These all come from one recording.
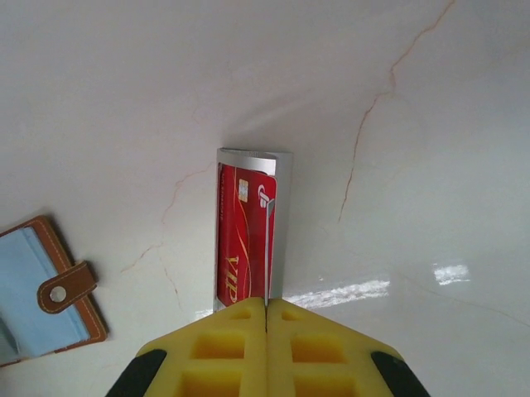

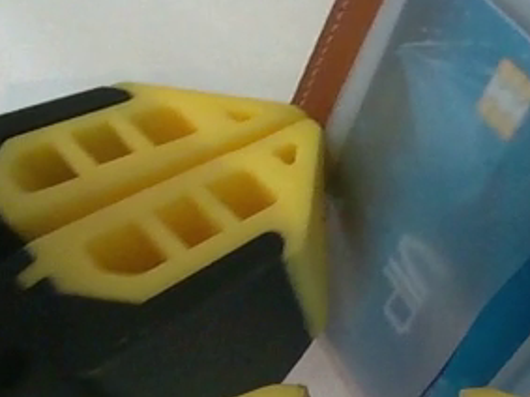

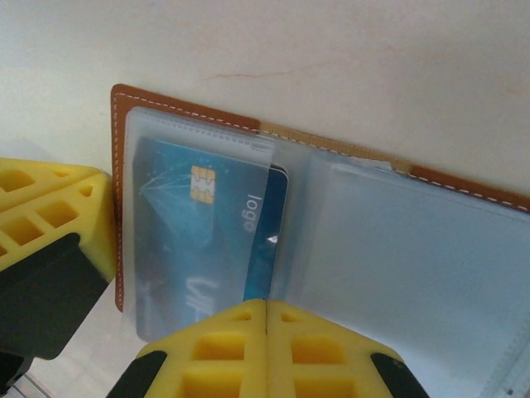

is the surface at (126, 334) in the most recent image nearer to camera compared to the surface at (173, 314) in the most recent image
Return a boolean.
false

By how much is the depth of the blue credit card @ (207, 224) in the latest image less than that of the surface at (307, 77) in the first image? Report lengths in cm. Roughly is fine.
7

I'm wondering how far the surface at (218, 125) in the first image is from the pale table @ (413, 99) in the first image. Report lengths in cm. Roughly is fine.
11

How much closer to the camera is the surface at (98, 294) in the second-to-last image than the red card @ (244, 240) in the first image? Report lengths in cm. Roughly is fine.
6

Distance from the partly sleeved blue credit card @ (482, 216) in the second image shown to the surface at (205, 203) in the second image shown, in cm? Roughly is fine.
5

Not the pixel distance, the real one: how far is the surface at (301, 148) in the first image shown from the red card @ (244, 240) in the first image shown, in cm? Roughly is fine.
6

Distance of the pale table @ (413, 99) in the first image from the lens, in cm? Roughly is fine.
17

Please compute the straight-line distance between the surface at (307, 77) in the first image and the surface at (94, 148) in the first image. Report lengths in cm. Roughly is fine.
15

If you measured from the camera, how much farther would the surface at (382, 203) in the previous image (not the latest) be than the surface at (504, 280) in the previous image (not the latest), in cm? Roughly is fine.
2

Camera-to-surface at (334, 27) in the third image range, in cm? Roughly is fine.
8

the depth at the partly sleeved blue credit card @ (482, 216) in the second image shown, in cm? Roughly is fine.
12

